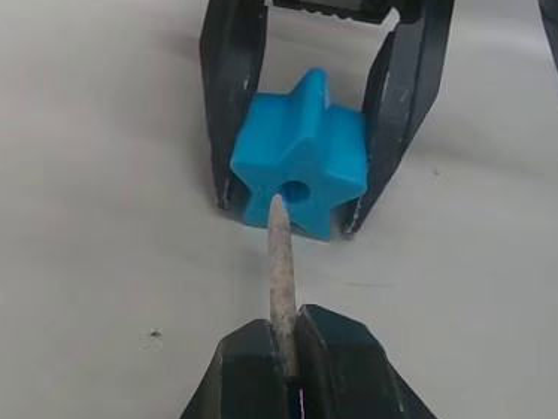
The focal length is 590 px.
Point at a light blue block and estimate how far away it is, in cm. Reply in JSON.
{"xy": [302, 145], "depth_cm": 14.6}
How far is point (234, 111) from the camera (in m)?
0.157
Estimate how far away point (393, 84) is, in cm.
15.6
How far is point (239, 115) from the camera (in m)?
0.157
